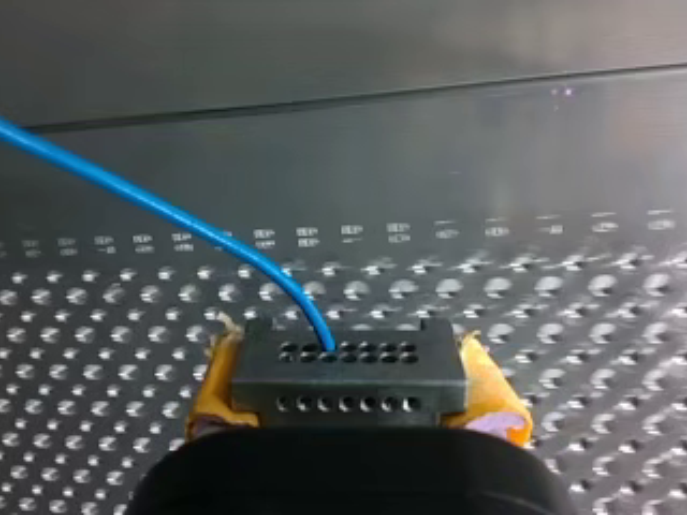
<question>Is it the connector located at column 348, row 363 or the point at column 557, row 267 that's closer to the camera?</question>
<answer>the connector located at column 348, row 363</answer>
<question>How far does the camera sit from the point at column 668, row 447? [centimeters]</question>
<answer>26.7 cm</answer>
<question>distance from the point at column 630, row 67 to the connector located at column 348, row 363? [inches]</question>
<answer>7.1 in</answer>
